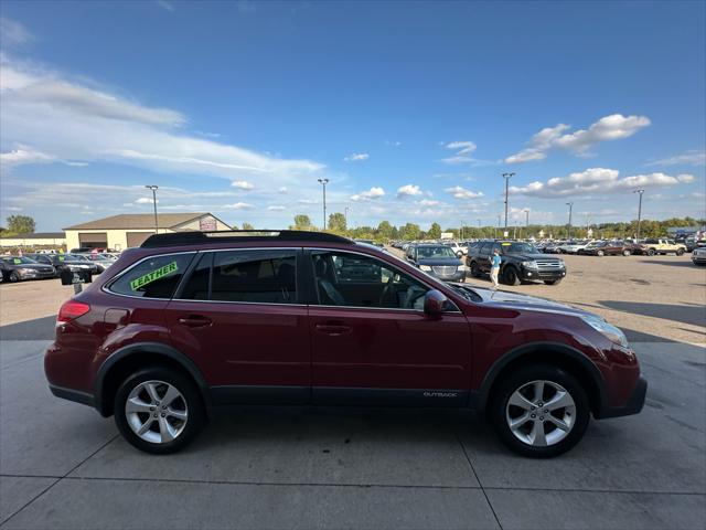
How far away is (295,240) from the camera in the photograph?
3.22 meters

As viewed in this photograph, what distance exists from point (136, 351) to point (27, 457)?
52.1 inches

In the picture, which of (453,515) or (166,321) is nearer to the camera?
(453,515)

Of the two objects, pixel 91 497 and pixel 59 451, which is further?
pixel 59 451

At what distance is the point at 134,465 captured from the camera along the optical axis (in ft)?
9.62

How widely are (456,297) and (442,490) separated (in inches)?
55.5

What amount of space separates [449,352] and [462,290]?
92 cm

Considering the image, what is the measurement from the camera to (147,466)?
2.91 meters

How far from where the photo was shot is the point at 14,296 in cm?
1394

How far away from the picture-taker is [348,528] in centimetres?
226

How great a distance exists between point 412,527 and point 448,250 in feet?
46.4

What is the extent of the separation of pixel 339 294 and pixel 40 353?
5.70 meters

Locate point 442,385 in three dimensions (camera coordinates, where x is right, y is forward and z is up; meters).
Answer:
(0.73, 2.97, -0.98)

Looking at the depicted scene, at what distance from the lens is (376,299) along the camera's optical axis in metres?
3.24

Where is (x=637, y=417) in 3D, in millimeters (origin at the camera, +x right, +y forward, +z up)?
(2843, 3668, -1529)

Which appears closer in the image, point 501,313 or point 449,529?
point 449,529

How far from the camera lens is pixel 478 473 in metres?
2.79

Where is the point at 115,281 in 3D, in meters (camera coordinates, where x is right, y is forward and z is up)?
(-2.07, 3.19, -0.14)

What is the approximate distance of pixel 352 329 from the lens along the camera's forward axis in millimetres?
2926

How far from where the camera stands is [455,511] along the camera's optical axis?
2.39 metres

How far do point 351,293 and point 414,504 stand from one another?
166cm
